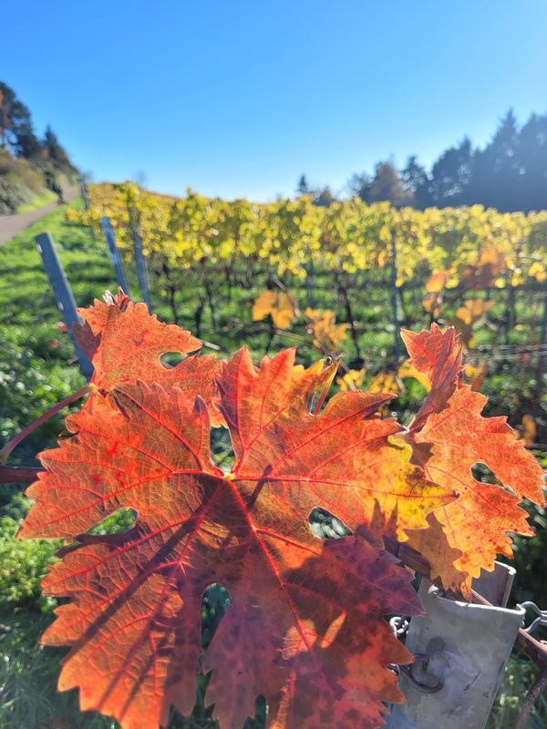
The real-world distance between pixel x=294, y=618 and the yellowing leaf at x=275, y=308 is approximately 35in.
In camera coordinates, pixel x=117, y=318 has a depth of 20in.
In this image, the depth of the yellowing leaf at x=275, y=308 is roughly 49in.
Measured in 3D, the distance from pixel x=117, y=318 to pixel x=270, y=420 is 8in.
Along the camera's viewing axis, pixel x=294, y=618 is 16in out.
